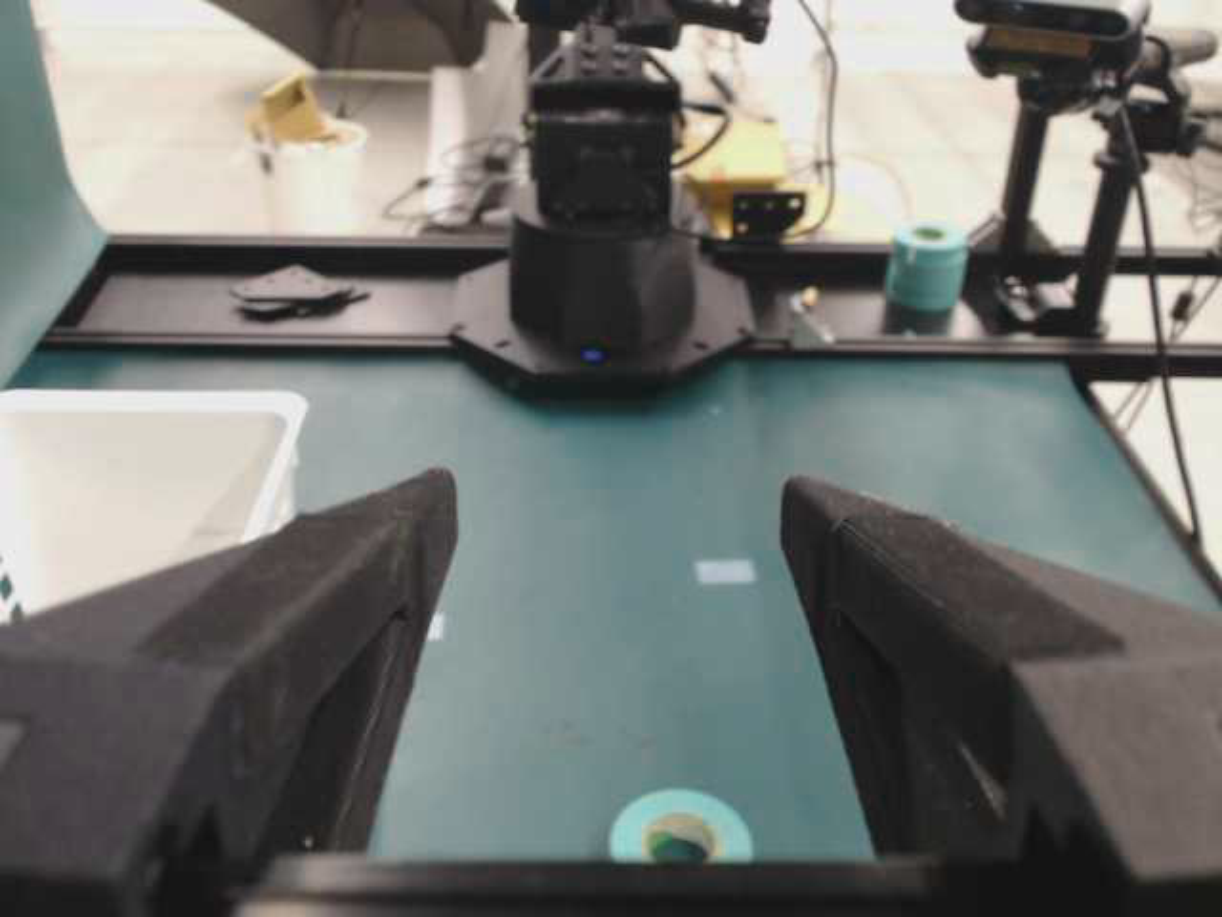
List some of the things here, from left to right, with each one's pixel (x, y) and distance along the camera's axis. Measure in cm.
white plastic bin: [100, 490], 54.4 cm
teal tape roll: [669, 826], 47.9 cm
yellow box: [751, 155], 106.0 cm
teal tape roll: [928, 262], 90.6 cm

